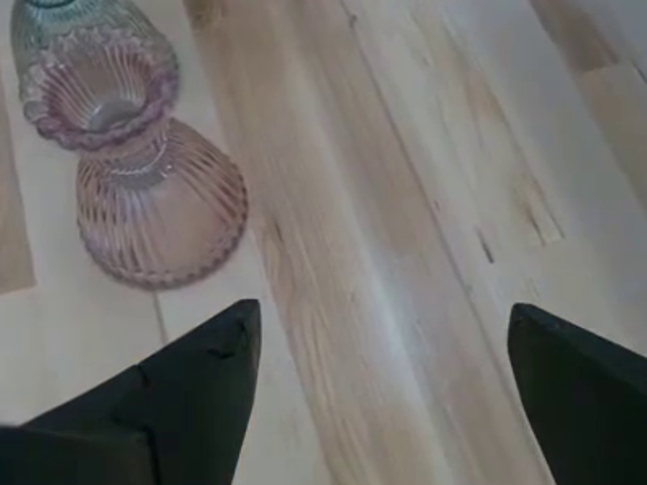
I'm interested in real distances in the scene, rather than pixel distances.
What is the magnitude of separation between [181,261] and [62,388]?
6.4 cm

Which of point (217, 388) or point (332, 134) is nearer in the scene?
point (217, 388)

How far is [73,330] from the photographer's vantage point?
206 millimetres

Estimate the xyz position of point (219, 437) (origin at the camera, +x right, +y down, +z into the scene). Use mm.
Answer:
(-16, 30, 82)

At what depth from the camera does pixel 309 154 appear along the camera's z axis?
0.239 meters

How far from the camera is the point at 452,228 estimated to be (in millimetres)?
232

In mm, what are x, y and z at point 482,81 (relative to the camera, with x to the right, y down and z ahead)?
(79, -80, 259)

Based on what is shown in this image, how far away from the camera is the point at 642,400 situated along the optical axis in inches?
2.62

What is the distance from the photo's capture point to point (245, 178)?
233mm

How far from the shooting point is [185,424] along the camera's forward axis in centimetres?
6.9

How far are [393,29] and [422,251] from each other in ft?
0.386

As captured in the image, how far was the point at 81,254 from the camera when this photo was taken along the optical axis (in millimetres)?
216

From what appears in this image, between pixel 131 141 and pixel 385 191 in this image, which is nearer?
pixel 131 141

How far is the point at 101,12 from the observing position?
0.651 ft

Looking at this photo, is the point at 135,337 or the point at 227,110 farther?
the point at 227,110

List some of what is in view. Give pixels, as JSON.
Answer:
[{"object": "pink holder", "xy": [139, 167]}]

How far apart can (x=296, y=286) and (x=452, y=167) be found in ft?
0.299

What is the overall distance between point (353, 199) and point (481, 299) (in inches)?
2.75
